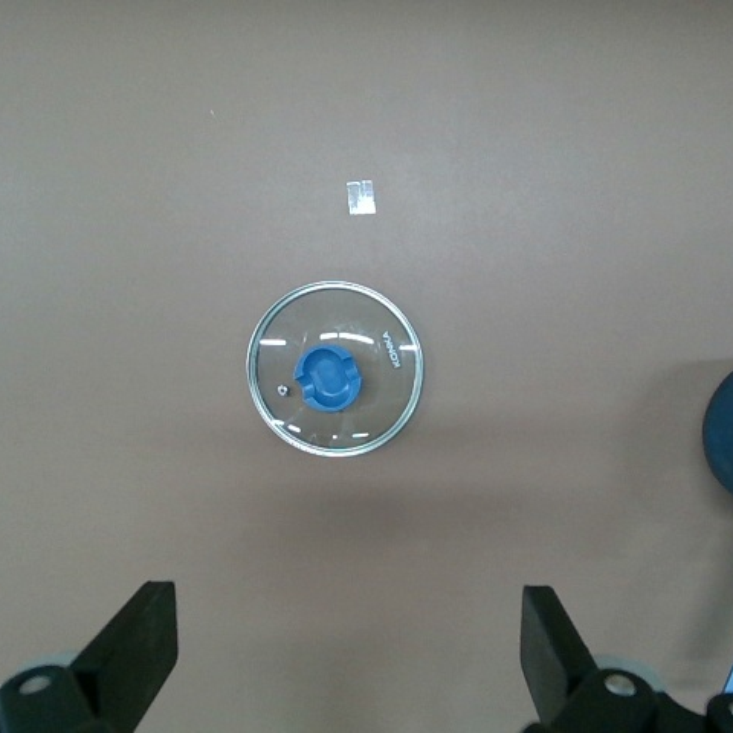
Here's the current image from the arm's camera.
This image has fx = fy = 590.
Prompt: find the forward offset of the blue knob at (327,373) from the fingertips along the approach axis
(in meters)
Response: approx. 0.371 m

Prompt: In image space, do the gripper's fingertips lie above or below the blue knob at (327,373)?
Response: below

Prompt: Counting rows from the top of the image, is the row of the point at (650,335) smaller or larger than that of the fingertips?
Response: smaller

